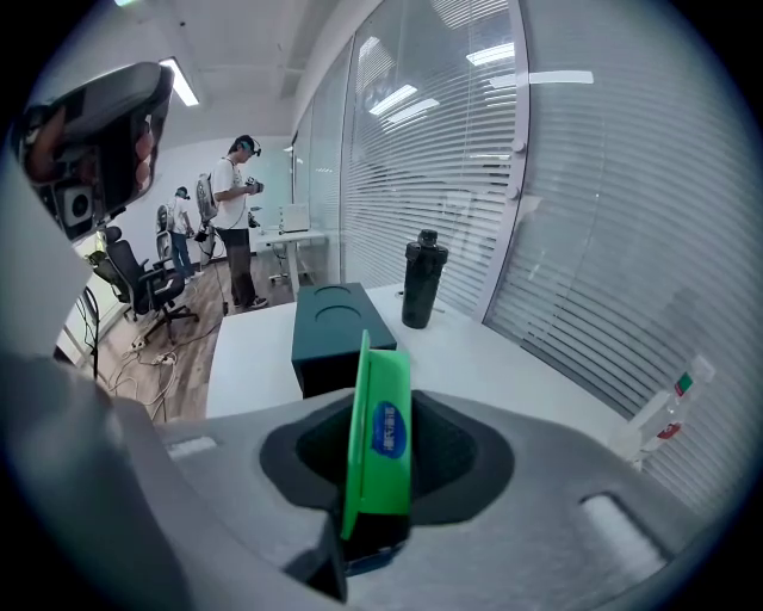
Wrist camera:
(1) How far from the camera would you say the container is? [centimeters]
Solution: 28.9 cm
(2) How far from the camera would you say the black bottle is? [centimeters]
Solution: 35.8 cm
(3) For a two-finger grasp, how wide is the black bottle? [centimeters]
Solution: 7.3 cm
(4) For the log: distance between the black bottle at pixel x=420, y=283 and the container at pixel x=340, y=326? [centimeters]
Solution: 17.8 cm
